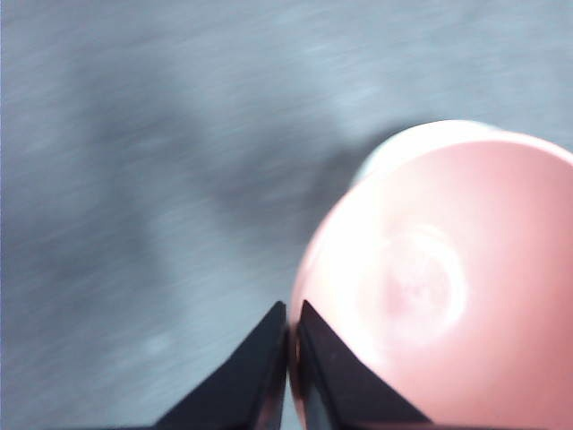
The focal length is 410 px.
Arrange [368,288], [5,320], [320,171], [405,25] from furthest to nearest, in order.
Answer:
[405,25]
[320,171]
[5,320]
[368,288]

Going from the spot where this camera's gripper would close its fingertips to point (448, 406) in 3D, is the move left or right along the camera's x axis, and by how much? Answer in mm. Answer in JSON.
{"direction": "right", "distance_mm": 56}

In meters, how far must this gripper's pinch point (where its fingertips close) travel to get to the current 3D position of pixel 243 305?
0.16

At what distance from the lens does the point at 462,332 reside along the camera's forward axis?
164 millimetres

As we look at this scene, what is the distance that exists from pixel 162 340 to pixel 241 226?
92mm

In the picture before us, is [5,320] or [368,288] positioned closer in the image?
[368,288]

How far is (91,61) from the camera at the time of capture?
294 millimetres

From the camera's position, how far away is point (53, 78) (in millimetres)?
284

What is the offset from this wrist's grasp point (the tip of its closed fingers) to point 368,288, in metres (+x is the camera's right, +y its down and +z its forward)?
(0.029, -0.001, 0.039)

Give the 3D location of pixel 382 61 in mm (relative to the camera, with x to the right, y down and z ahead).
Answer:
(80, -138, 364)

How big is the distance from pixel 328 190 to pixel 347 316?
175 millimetres

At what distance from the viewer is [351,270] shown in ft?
0.52

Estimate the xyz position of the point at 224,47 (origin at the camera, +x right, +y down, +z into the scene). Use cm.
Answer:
(-5.5, -13.3, 32.5)

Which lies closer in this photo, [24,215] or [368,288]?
[368,288]

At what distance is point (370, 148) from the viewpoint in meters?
0.34

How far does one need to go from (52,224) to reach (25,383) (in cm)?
9.5

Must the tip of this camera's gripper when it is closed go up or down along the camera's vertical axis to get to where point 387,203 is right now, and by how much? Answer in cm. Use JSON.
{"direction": "up", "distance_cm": 3.4}

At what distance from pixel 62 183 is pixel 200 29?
0.16 m

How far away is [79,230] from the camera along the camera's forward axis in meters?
0.26

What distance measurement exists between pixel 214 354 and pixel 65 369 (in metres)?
0.09

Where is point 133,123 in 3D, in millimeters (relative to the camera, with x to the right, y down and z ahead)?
(-114, -66, 291)

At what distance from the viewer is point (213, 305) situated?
0.27 m

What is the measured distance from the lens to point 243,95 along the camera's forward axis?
0.32 metres

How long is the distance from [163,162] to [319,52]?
163 mm

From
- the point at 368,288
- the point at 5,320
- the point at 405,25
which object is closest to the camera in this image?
the point at 368,288

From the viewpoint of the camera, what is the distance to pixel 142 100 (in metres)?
0.30

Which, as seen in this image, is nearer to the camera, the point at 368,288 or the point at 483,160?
the point at 483,160
